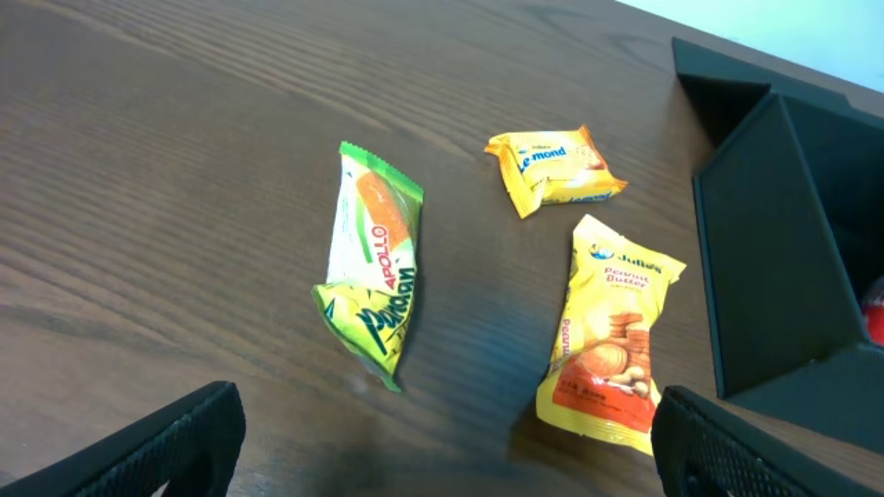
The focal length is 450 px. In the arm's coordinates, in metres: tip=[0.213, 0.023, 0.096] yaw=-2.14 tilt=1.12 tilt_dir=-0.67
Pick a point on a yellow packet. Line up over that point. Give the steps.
Yellow packet: at (597, 391)
Spot straight below the gripper: (387, 491)
Offset right in the image ~ 0.087 m
Offset up in the image ~ 0.039 m
Image right, in the arm's axes = (cos(yaw), sin(yaw)) = (cos(-2.14), sin(-2.14)) = (-0.539, -0.842)
Image up, in the arm's axes = (-sin(yaw), cos(yaw)) = (0.842, -0.539)
Move = offset right * image right + offset up * image up = 0.087 * (-0.539, -0.842) + 0.039 * (0.842, -0.539) = (-0.014, -0.094) m
Target = tip + move = (0.213, 0.023) + (-0.014, -0.094) = (0.199, -0.071) m
Distance to move = sqrt((-0.014)**2 + (-0.094)**2) = 0.095 m
Lined up already (within 0.02 m)? 0.095 >= 0.02, so no
